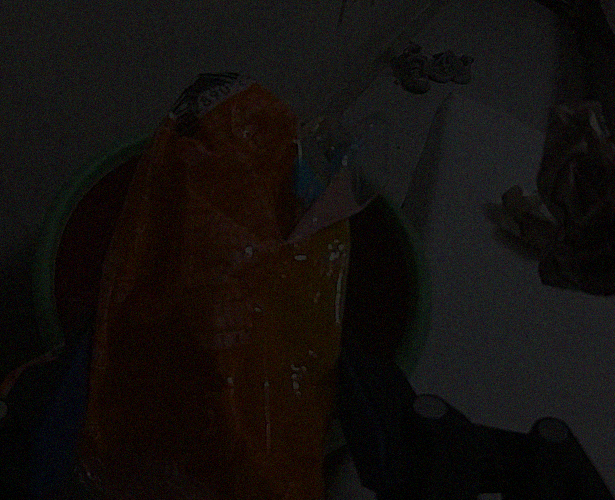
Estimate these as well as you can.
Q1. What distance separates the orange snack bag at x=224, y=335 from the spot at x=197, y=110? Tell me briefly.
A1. Just about 51 mm.

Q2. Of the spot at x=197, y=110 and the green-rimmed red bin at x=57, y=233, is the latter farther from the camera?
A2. Yes.

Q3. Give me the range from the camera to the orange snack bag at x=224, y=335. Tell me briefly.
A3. It's about 85 mm away.

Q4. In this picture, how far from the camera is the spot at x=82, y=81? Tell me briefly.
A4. Roughly 338 mm from the viewpoint.

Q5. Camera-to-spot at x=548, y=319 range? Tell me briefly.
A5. Maybe 318 mm.

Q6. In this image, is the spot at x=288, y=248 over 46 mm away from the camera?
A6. Yes.

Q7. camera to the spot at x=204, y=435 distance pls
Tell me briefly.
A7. The depth is 83 mm.

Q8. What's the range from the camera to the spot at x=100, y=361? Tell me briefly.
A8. About 94 mm from the camera.

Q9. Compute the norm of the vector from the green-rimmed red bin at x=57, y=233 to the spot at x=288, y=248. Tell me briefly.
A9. About 202 mm, straight-line.

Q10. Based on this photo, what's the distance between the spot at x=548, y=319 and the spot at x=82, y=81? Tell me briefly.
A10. Approximately 443 mm.

